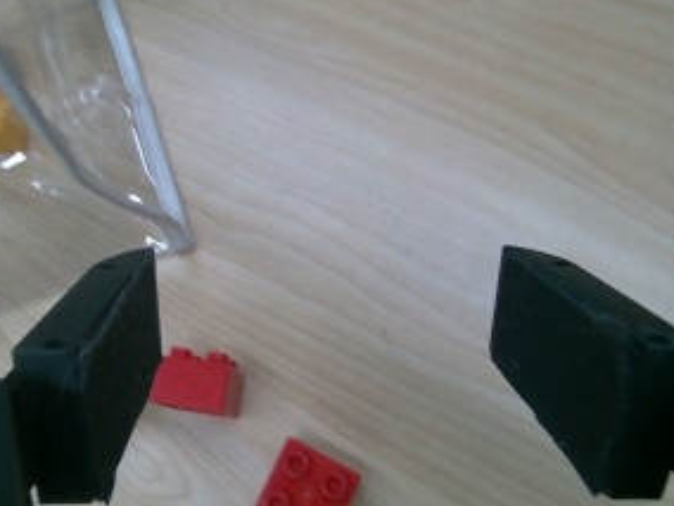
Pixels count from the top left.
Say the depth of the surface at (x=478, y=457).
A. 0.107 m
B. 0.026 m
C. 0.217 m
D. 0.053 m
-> C. 0.217 m
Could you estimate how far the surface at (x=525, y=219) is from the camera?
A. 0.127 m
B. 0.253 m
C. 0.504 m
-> B. 0.253 m
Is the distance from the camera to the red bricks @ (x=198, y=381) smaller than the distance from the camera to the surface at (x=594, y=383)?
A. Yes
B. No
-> B. No
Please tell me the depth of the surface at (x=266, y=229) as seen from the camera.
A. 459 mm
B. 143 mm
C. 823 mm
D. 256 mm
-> D. 256 mm
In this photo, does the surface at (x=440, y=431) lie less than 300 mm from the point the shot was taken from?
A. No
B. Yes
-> B. Yes
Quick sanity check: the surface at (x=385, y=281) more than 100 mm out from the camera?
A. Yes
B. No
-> A. Yes
